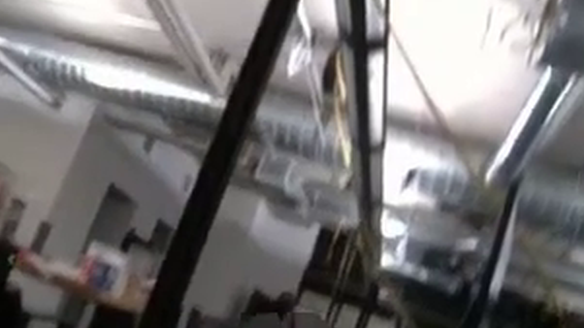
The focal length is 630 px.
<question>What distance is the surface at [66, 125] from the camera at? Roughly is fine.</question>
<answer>The distance between the lens and the surface at [66, 125] is 493 cm.</answer>
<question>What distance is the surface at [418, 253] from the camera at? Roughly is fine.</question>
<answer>The distance between the lens and the surface at [418, 253] is 467 cm.</answer>
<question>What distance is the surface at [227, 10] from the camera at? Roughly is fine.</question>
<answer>The distance between the lens and the surface at [227, 10] is 417 cm.</answer>
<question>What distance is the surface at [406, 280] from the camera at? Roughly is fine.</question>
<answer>The distance between the lens and the surface at [406, 280] is 461 cm.</answer>
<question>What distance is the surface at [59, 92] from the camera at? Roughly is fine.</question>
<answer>The distance between the lens and the surface at [59, 92] is 501 cm.</answer>
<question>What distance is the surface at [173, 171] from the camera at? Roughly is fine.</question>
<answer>The distance between the lens and the surface at [173, 171] is 537 cm.</answer>
